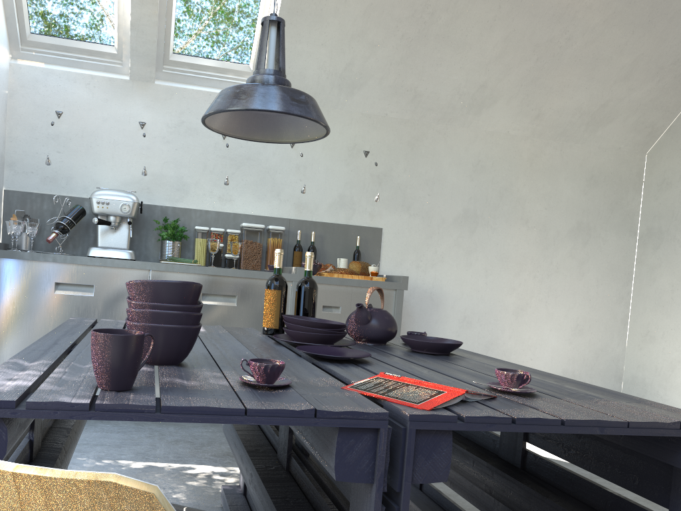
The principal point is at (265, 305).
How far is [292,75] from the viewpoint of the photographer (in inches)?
169

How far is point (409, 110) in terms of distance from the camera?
4.60m

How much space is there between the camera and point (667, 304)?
4.83 m

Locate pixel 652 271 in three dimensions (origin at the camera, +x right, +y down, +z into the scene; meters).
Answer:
(3.30, -0.29, 4.99)

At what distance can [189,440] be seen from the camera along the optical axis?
349 cm

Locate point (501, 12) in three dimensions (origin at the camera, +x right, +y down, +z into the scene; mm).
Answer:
(1640, -2037, 4049)

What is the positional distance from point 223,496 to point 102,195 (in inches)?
88.5

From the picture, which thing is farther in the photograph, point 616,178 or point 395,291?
point 616,178

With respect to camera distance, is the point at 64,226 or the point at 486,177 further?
the point at 486,177

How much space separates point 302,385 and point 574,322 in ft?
15.1

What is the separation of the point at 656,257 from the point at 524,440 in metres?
3.98

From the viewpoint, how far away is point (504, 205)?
4.89 metres

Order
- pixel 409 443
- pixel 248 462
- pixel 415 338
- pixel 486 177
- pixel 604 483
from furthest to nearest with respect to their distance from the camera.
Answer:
pixel 486 177, pixel 604 483, pixel 415 338, pixel 248 462, pixel 409 443

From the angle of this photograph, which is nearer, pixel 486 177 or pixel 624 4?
pixel 624 4

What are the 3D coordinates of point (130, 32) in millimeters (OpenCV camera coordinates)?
(-944, -1897, 4045)

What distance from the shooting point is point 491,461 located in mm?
2017

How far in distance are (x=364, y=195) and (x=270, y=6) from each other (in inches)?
60.2

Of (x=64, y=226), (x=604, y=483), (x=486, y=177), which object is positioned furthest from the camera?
(x=486, y=177)

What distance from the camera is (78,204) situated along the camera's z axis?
4209 mm

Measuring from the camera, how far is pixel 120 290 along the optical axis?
3.79 metres

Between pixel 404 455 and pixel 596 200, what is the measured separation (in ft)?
15.9

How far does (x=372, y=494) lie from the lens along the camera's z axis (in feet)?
3.68

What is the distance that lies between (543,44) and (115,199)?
329 cm
